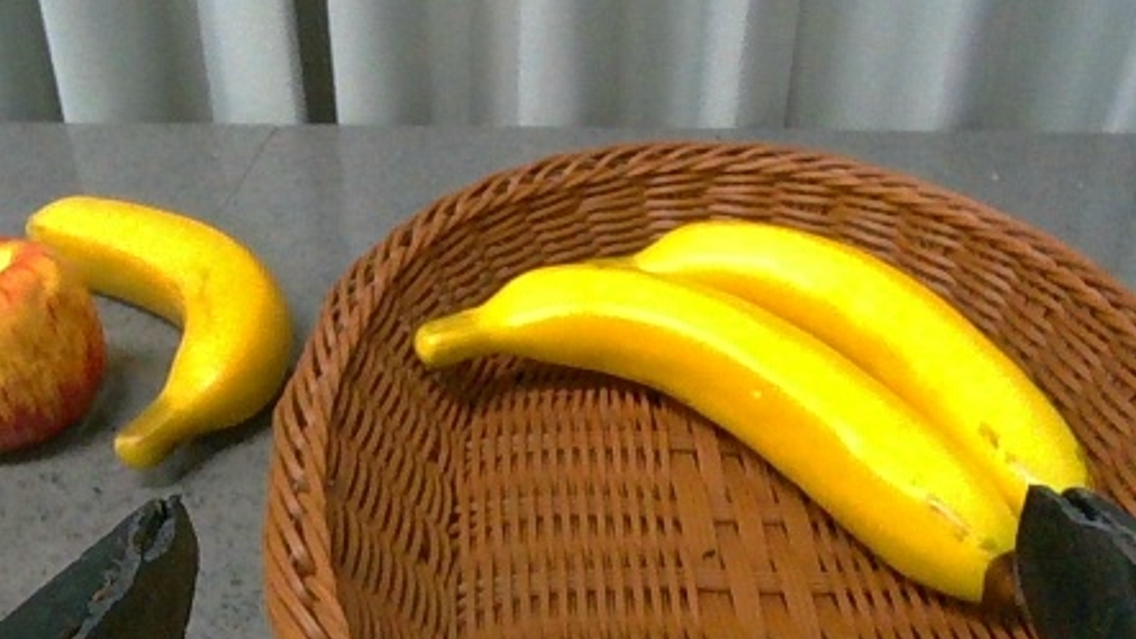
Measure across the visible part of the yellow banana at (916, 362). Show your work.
Physical size ≈ 16.6 cm
Edges: (697, 221), (1086, 471)
Apparent size = √((1086 − 697)² + (471 − 221)²) = 462 px
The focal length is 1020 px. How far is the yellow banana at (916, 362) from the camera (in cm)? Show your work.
Distance from the camera = focal length × physical size ÷ apparent size = 1020 × 16.6 ÷ 462 = 36.6 cm
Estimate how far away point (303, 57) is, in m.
0.634
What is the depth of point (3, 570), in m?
0.311
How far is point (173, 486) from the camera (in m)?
0.345
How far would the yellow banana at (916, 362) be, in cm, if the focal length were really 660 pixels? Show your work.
Distance from the camera = focal length × physical size ÷ apparent size = 660 × 16.6 ÷ 462 = 23.7 cm
